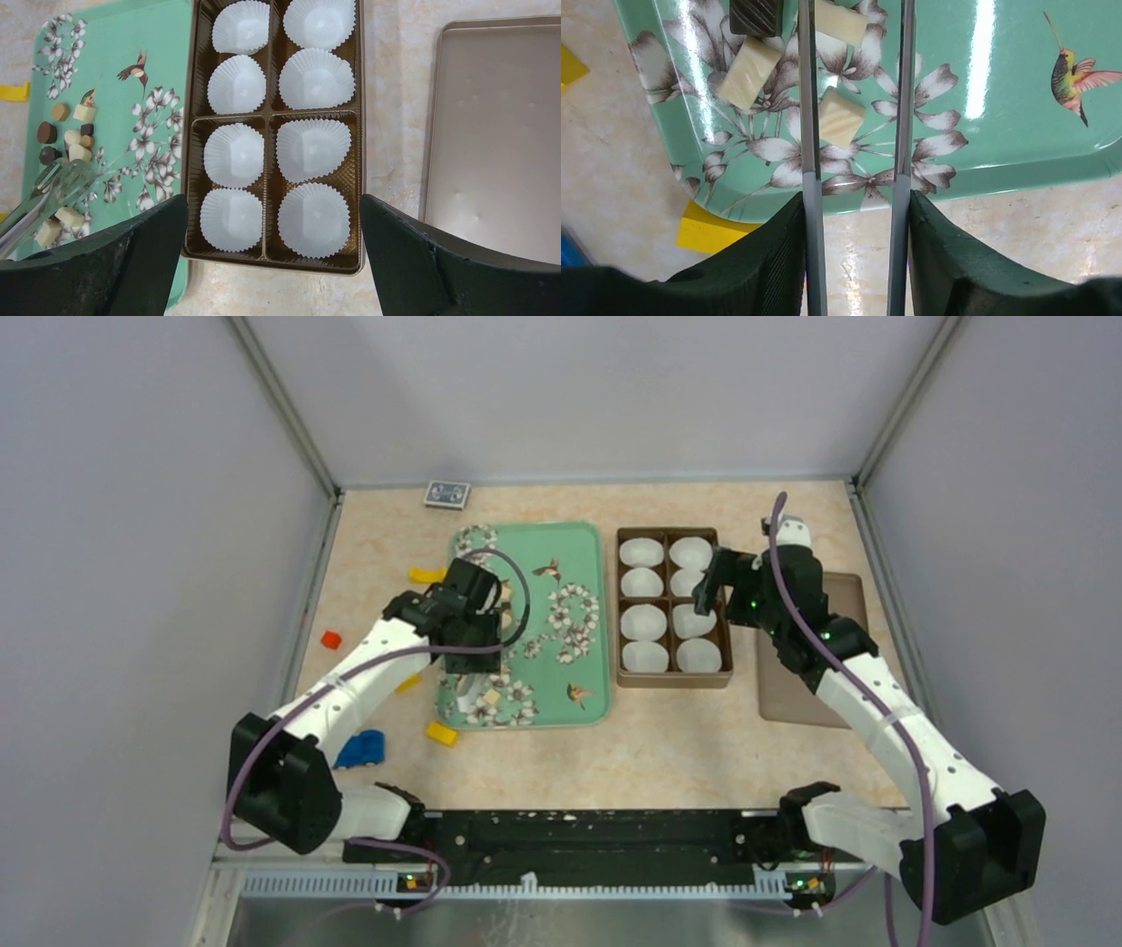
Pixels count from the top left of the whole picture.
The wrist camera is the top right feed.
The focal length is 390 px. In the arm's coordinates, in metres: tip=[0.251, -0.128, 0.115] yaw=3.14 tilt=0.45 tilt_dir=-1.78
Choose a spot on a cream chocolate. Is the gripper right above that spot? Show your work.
Cream chocolate: at (840, 116)
Spot straight below the gripper: (843, 123)
Gap right in the image ≈ -0.002 m
Gap up in the image ≈ 0.005 m
Image right, in the arm's axes = (cos(yaw), sin(yaw)) = (cos(3.14), sin(3.14)) = (-1.000, 0.002)
Image up, in the arm's axes = (-sin(yaw), cos(yaw)) = (-0.002, -1.000)
Move = gap right * image right + gap up * image up = -0.002 * (-1.000, 0.002) + 0.005 * (-0.002, -1.000) = (0.002, -0.005) m
Target = tip + move = (0.251, -0.128) + (0.002, -0.005) = (0.253, -0.133) m
Length of the move = sqrt(0.002^2 + (-0.005)^2) = 0.005 m
Lined up (within 0.02 m)? 0.005 < 0.02, so yes
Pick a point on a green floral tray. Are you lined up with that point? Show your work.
Green floral tray: at (1030, 68)
Spot straight below the gripper: (843, 123)
Gap right in the image ≈ 0.113 m
Gap up in the image ≈ 0.027 m
Image right, in the arm's axes = (cos(yaw), sin(yaw)) = (cos(3.14), sin(3.14)) = (-1.000, 0.002)
Image up, in the arm's axes = (-sin(yaw), cos(yaw)) = (-0.002, -1.000)
Move = gap right * image right + gap up * image up = 0.113 * (-1.000, 0.002) + 0.027 * (-0.002, -1.000) = (-0.113, -0.027) m
Target = tip + move = (0.251, -0.128) + (-0.113, -0.027) = (0.138, -0.155) m
Length of the move = sqrt((-0.113)^2 + (-0.027)^2) = 0.116 m
Lined up (within 0.02 m)? 0.116 >= 0.02, so no
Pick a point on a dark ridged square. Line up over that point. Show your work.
Dark ridged square: at (757, 7)
Spot straight below the gripper: (843, 123)
Gap right in the image ≈ -0.042 m
Gap up in the image ≈ 0.064 m
Image right, in the arm's axes = (cos(yaw), sin(yaw)) = (cos(3.14), sin(3.14)) = (-1.000, 0.002)
Image up, in the arm's axes = (-sin(yaw), cos(yaw)) = (-0.002, -1.000)
Move = gap right * image right + gap up * image up = -0.042 * (-1.000, 0.002) + 0.064 * (-0.002, -1.000) = (0.042, -0.064) m
Target = tip + move = (0.251, -0.128) + (0.042, -0.064) = (0.293, -0.192) m
Length of the move = sqrt(0.042^2 + (-0.064)^2) = 0.077 m
Lined up before the move (within 0.02 m)? 0.077 >= 0.02, so no
